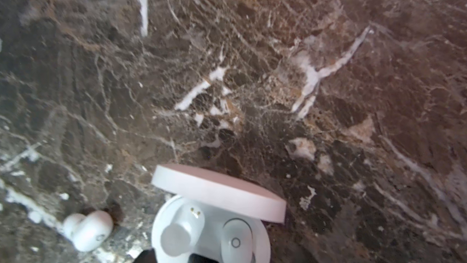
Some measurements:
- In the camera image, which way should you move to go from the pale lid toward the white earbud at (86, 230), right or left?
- left
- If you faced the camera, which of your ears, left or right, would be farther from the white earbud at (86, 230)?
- left
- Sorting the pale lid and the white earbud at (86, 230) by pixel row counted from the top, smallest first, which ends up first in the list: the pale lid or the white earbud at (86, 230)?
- the pale lid
